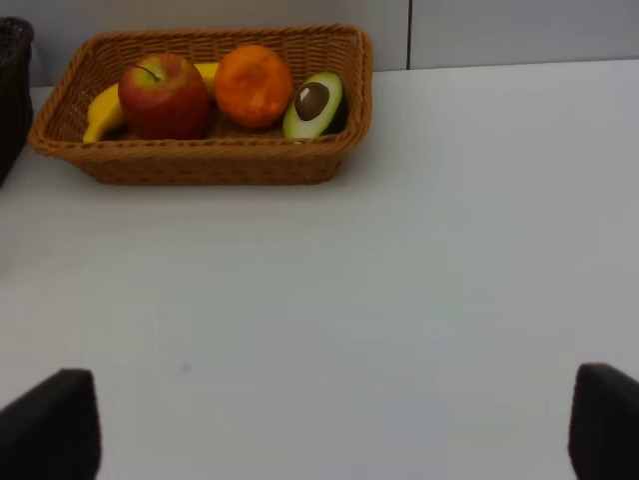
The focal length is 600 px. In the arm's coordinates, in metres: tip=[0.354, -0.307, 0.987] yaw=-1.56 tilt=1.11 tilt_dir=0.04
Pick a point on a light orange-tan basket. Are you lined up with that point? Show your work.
Light orange-tan basket: at (200, 165)
Spot straight below the gripper: below the image
Error right in the image: about -0.117 m
Error up in the image: about 0.338 m
Image right, in the arm's axes = (cos(yaw), sin(yaw)) = (cos(-1.56), sin(-1.56)) = (0.011, -1.000)
Image up, in the arm's axes = (-sin(yaw), cos(yaw)) = (1.000, 0.011)
Move = error right * image right + error up * image up = -0.117 * (0.011, -1.000) + 0.338 * (1.000, 0.011) = (0.337, 0.121) m
New position = tip + move = (0.354, -0.307) + (0.337, 0.121) = (0.691, -0.186) m
Distance to move = sqrt(0.337^2 + 0.121^2) = 0.358 m
Lined up (within 0.02 m)? 0.358 >= 0.02, so no
